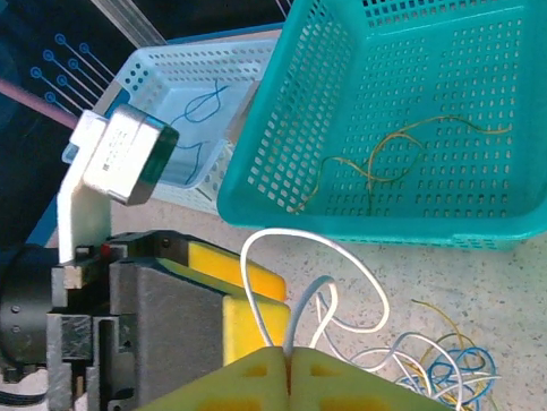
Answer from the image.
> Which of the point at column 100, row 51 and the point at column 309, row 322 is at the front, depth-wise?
The point at column 309, row 322
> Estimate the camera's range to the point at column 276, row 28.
~69.8 centimeters
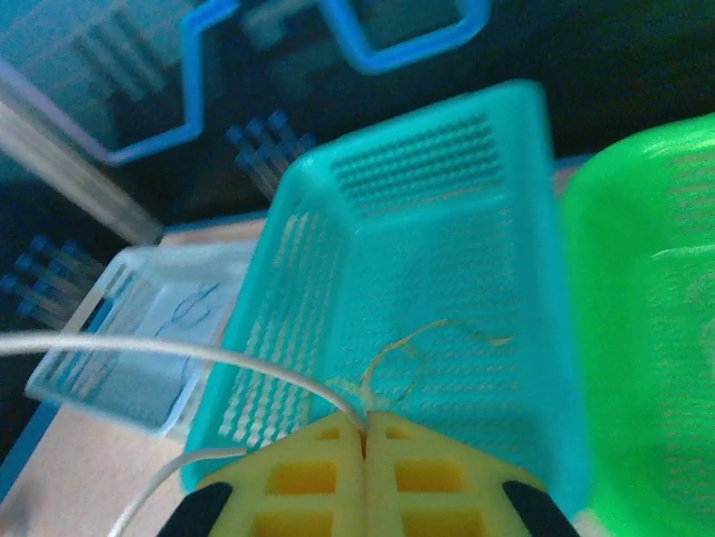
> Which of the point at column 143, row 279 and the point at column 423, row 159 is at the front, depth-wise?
The point at column 423, row 159
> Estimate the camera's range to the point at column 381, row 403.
~37.4 centimeters
